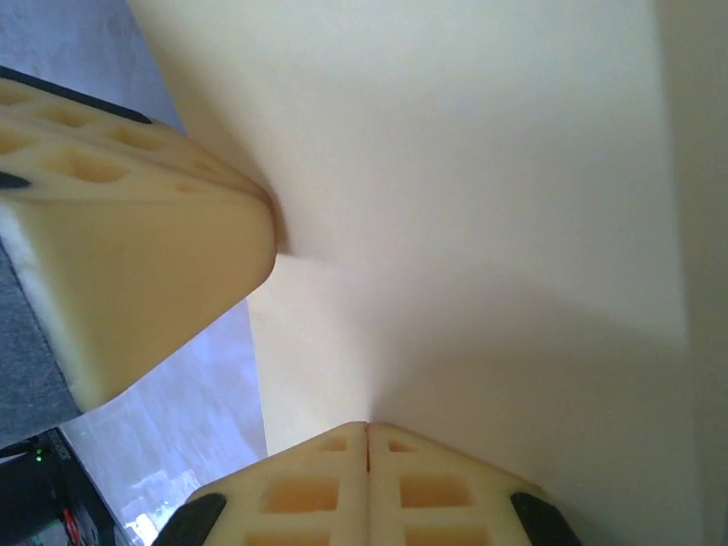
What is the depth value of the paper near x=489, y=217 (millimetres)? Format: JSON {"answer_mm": 64}
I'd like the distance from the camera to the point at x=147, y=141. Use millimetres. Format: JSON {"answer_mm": 86}
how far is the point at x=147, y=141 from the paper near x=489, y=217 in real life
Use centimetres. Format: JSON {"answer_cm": 6.6}
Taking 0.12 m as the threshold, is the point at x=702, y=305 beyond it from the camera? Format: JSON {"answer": false}
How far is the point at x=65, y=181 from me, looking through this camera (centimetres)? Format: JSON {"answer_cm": 5.8}
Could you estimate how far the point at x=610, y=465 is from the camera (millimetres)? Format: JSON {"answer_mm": 60}
